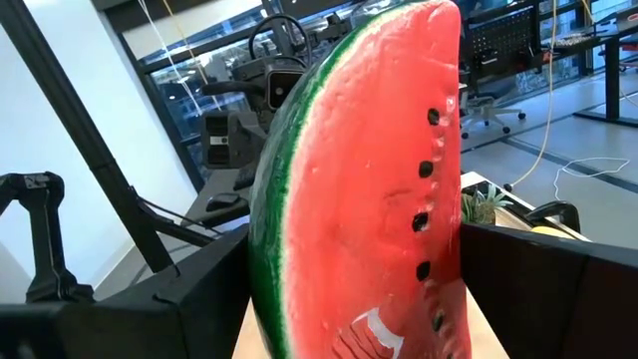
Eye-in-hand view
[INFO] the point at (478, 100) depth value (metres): 3.3
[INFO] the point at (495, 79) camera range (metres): 2.1
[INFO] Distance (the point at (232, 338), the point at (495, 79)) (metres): 2.5
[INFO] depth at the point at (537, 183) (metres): 2.2
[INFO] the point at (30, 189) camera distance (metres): 0.7
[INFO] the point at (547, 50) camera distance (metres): 2.1
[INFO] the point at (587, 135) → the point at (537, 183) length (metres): 0.9
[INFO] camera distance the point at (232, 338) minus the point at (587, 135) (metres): -2.6
